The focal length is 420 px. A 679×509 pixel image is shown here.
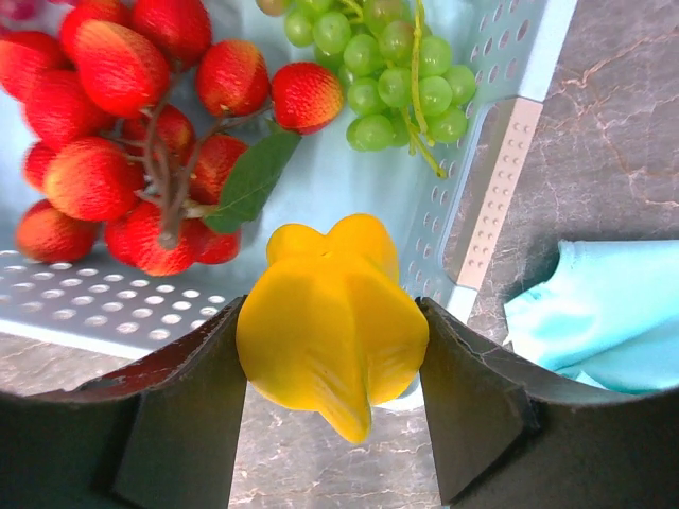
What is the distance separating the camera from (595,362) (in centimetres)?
26.0

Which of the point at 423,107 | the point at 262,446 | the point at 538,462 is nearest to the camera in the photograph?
the point at 538,462

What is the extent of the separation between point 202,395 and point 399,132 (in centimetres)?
16.2

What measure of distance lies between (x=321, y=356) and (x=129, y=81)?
0.14 metres

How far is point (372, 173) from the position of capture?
0.24 m

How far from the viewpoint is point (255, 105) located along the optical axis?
0.21 metres

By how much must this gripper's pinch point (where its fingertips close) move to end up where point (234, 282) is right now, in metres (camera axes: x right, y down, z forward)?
(-0.063, 0.000, 0.109)

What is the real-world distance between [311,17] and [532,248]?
18.6 cm

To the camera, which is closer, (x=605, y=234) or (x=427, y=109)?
(x=427, y=109)

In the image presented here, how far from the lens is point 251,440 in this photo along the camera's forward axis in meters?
0.29

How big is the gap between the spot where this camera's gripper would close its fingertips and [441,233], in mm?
82

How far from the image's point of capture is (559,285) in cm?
24.0

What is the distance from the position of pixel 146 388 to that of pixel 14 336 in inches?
10.65

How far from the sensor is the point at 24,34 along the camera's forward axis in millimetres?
195

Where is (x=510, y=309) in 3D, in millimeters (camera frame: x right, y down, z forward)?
(109, 34, 263)

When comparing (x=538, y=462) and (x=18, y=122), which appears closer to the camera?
(x=538, y=462)

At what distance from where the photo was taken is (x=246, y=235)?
251mm

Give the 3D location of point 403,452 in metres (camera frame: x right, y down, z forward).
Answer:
(0.047, 0.144, 0.302)

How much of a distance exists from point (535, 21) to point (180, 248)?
0.567ft

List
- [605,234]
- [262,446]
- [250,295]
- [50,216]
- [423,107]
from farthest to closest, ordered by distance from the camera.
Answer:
[262,446], [605,234], [50,216], [423,107], [250,295]

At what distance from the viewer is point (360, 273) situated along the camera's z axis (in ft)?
0.35

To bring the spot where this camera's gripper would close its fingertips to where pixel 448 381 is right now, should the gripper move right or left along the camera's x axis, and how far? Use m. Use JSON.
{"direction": "right", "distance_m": 0.030}

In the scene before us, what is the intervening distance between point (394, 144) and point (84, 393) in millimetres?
185

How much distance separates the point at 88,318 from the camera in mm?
189

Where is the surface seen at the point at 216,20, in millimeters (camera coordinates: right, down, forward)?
(-65, -126, 219)

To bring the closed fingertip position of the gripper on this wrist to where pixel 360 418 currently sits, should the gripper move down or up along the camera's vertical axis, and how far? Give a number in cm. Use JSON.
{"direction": "down", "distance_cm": 2.7}

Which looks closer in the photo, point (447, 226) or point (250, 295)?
point (250, 295)
